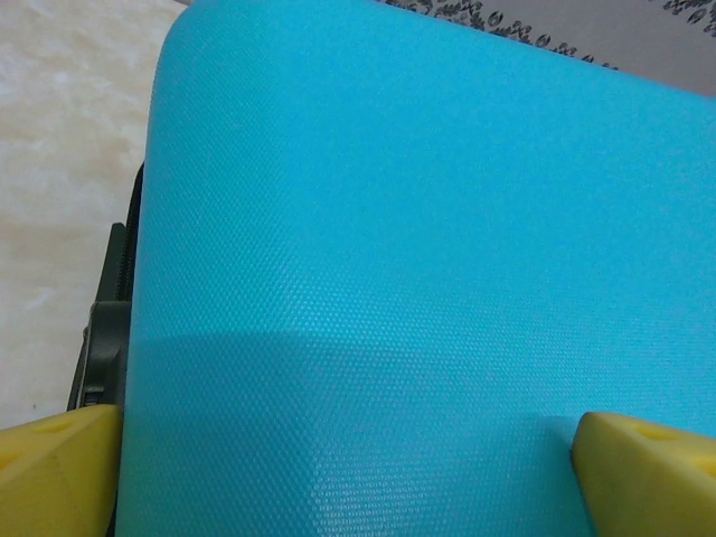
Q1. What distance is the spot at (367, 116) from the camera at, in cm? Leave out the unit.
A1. 12.5

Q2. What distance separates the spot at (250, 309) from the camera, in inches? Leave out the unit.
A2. 3.9

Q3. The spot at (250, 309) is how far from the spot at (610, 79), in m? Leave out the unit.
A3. 0.168

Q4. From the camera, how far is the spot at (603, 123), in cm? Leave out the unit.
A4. 16.3

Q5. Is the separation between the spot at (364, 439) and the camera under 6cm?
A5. no

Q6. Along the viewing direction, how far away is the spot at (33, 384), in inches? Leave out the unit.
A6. 9.2

